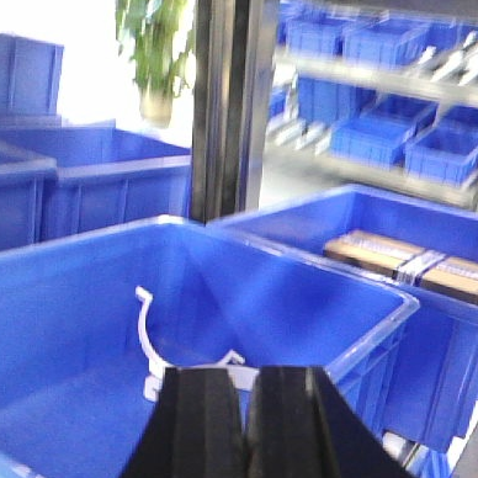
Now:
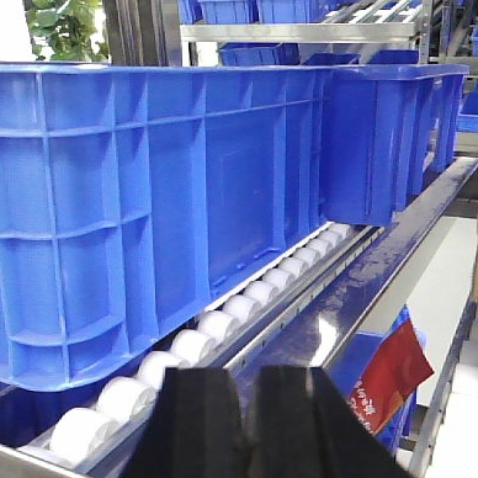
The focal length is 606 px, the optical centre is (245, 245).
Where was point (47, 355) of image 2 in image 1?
out of view
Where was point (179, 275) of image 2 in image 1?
out of view
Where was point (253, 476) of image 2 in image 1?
on the gripper
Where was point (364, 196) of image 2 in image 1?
[426, 416]
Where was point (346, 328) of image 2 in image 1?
out of view
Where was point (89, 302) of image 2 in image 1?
out of view
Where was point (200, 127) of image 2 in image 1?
hidden
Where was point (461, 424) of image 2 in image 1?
out of view
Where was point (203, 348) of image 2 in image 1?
out of view
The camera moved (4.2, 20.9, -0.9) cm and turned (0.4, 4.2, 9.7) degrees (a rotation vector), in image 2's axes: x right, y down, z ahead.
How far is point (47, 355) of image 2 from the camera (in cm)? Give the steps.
In image 1: out of view, so can't triangulate
Depth by eye: about 31.6 cm
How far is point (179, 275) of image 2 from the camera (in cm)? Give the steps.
In image 1: out of view, so can't triangulate
Depth by eye: about 39.6 cm
